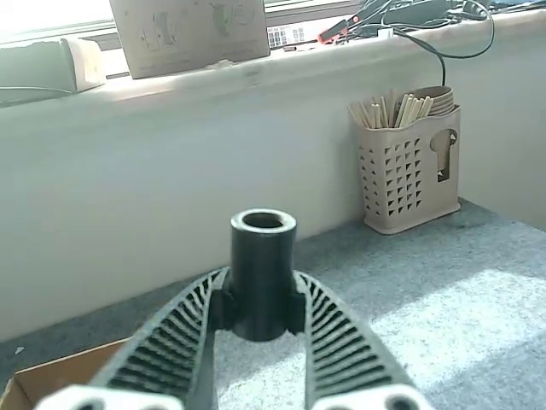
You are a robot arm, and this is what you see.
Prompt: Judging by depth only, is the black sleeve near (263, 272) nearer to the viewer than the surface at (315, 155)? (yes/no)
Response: Yes

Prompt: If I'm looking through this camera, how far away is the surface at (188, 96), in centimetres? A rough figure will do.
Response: Approximately 46 cm

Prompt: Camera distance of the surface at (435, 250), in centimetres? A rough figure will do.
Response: Approximately 51 cm

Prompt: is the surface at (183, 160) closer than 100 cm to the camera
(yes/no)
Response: Yes

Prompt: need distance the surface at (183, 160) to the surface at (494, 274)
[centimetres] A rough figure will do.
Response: Approximately 40 cm

